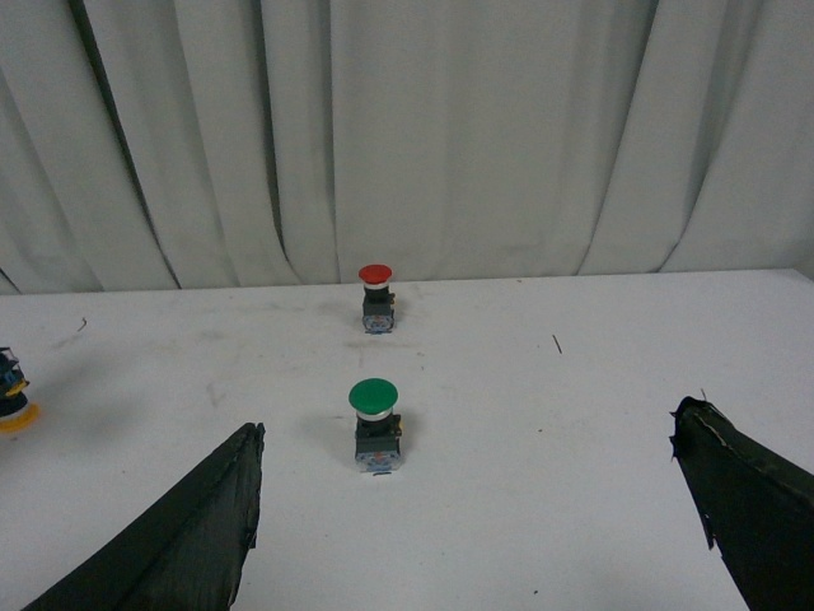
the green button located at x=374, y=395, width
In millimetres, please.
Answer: About 36 mm across.
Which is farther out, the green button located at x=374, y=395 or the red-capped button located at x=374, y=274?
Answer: Looks like the red-capped button.
